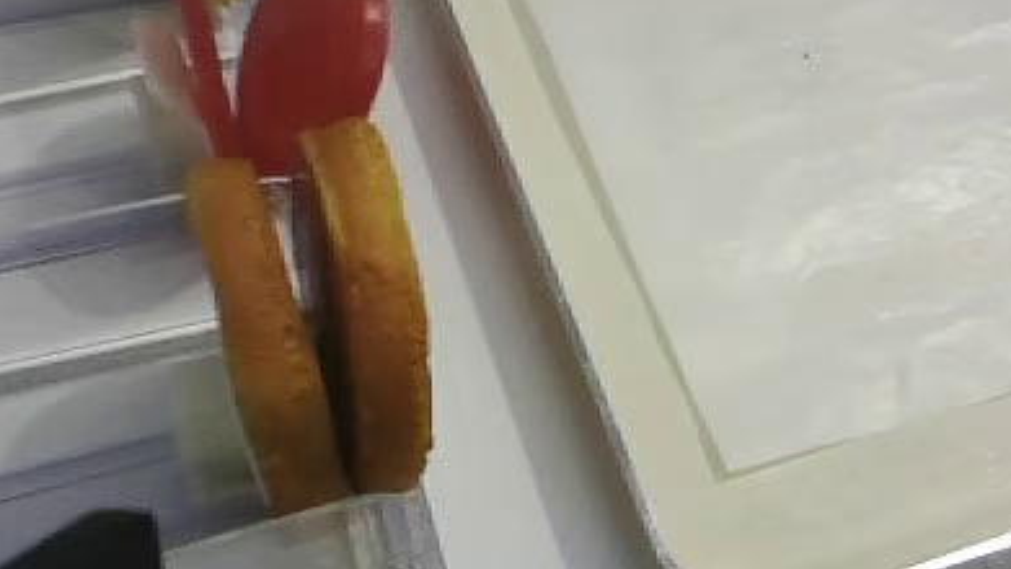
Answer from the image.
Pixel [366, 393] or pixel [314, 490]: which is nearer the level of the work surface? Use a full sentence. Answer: The one that's lower is pixel [314, 490].
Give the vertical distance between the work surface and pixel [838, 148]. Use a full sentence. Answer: Pixel [838, 148] is 0.0 centimetres above the work surface.
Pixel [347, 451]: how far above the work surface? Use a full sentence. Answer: Relative to the work surface, the height of pixel [347, 451] is 6.3 centimetres.
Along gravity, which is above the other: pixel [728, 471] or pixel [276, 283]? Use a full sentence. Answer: Of pixel [728, 471] and pixel [276, 283], pixel [276, 283] is higher.
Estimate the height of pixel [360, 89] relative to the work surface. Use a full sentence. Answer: Pixel [360, 89] is 5.7 centimetres above the work surface.
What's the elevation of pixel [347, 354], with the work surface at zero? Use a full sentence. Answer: Pixel [347, 354] is 8.8 centimetres above the work surface.
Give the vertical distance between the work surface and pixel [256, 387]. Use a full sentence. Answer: Relative to the work surface, the height of pixel [256, 387] is 8.8 centimetres.
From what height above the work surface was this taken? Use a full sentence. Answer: The lens's height over the work surface is 33.3 centimetres.
